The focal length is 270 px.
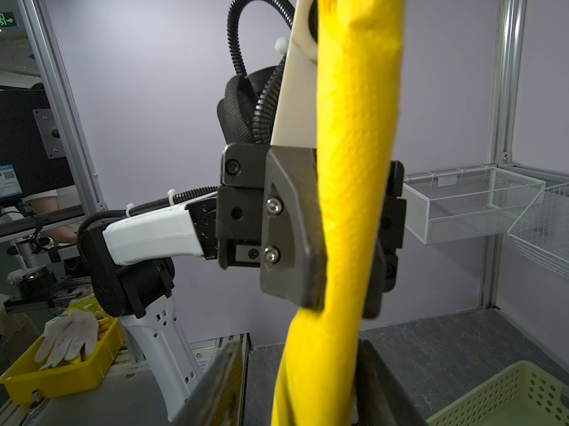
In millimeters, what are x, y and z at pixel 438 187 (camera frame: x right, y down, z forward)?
(403, -62, 693)

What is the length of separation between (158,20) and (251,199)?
2.066 feet

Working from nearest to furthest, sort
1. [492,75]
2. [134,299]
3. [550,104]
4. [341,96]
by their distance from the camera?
[341,96]
[134,299]
[550,104]
[492,75]

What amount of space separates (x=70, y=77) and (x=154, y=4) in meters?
0.237

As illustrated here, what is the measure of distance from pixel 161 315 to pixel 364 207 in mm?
432

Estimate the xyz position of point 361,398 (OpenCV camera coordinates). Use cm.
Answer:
(2.3, 5.0, 8.1)

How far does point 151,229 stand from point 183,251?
5.6cm

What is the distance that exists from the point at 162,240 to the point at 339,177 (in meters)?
0.312

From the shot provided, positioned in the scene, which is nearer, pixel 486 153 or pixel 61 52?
pixel 61 52

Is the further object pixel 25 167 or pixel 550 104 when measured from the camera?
pixel 25 167

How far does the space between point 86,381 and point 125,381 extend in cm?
8.4

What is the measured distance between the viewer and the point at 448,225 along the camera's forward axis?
0.573m

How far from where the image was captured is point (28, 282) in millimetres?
1121

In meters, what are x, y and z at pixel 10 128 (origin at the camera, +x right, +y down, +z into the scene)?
(-0.628, -0.184, 0.654)

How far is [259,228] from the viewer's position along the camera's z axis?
0.489ft

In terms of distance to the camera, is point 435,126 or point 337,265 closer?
point 337,265

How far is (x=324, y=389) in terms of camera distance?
73 mm

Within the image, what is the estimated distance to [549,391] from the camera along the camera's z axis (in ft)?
1.610

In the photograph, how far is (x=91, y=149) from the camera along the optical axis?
65.1cm

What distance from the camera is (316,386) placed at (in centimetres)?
7.3

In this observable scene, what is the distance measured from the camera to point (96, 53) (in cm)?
59.4

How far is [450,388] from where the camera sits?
1.939 ft

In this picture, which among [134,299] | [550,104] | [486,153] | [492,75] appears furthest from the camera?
[486,153]
